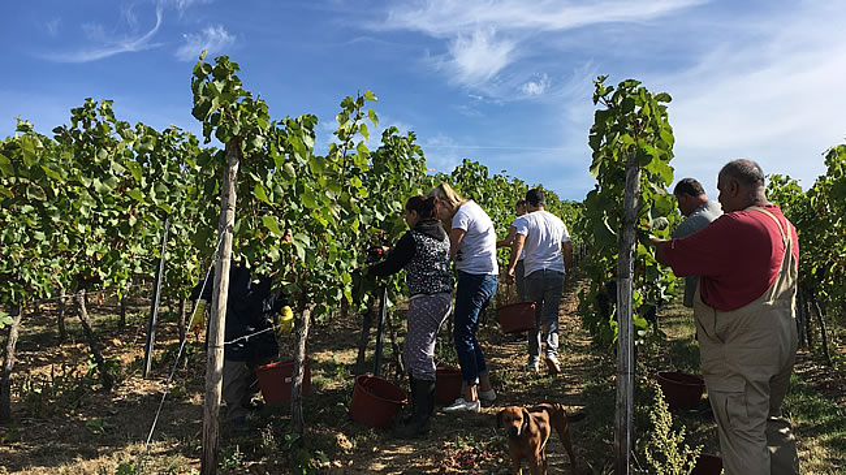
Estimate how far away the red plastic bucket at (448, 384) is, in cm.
485.5
